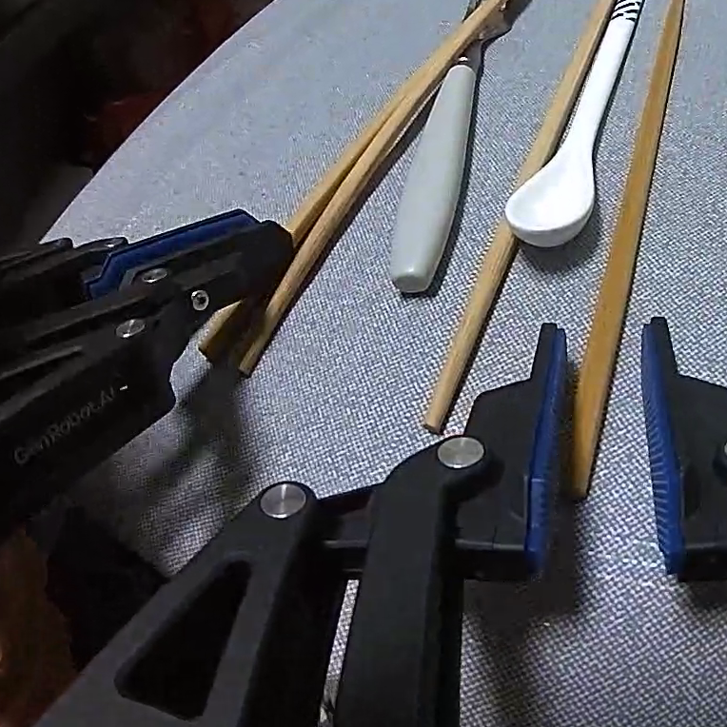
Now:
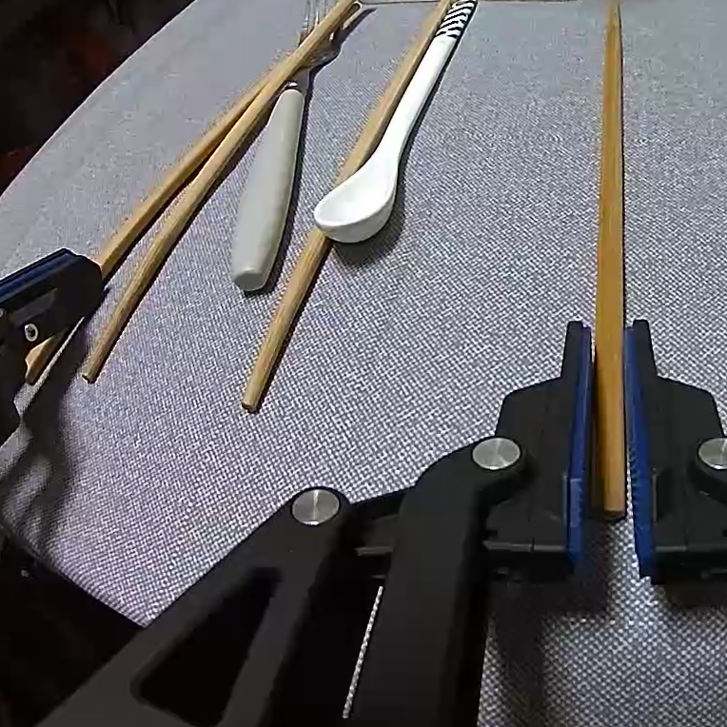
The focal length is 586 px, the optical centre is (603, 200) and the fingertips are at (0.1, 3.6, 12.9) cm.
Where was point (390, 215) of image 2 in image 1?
[589, 218]
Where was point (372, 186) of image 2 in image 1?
[565, 184]
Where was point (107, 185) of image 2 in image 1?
[240, 153]
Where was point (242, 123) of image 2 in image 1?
[412, 99]
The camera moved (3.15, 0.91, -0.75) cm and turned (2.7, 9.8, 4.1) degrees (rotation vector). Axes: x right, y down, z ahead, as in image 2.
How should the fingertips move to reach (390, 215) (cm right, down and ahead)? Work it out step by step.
Match in image 1: (589, 218)
Lens distortion: too large to triangulate
Estimated depth ≈ 16.7 cm
Right of the camera ≈ -6.4 cm
Down from the camera ≈ 0.4 cm
Offset = (right, down, depth) - fingertips = (-6.4, 0.4, 16.7) - (0.1, 3.6, 12.9) = (-6.5, -3.2, 3.8) cm
Is that point where the fingertips would close? no
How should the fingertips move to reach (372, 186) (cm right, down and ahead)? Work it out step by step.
Match in image 1: (565, 184)
Lens distortion: too large to triangulate
Estimated depth ≈ 16.1 cm
Right of the camera ≈ -6.7 cm
Down from the camera ≈ -0.4 cm
Offset = (right, down, depth) - fingertips = (-6.7, -0.4, 16.1) - (0.1, 3.6, 12.9) = (-6.8, -4.0, 3.2) cm
Is that point where the fingertips would close? no
